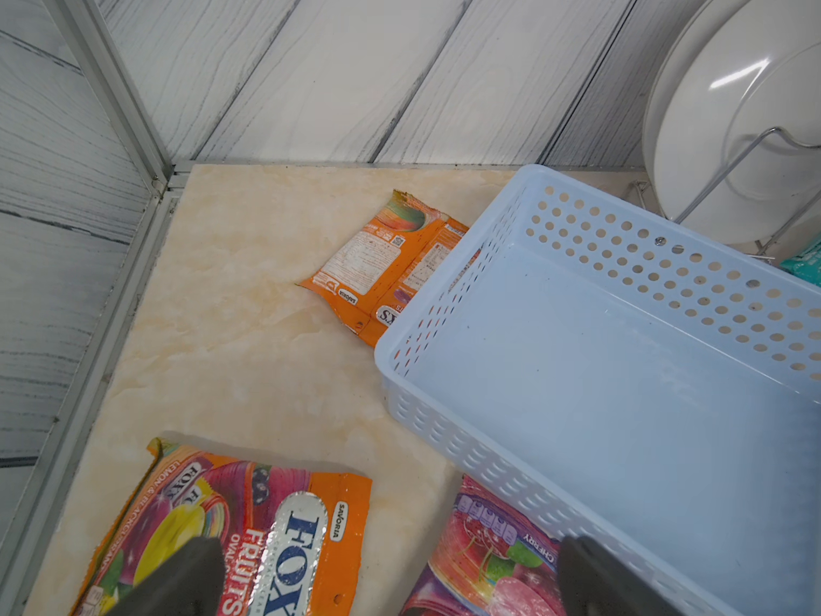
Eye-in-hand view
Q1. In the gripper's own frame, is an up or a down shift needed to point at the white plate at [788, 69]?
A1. up

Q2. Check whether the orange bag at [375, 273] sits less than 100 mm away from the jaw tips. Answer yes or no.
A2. no

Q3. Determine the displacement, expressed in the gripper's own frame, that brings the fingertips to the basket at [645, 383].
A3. right 227 mm / down 82 mm / forward 197 mm

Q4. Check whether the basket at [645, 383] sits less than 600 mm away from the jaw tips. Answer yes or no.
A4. yes

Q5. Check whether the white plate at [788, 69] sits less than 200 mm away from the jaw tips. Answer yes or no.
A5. no

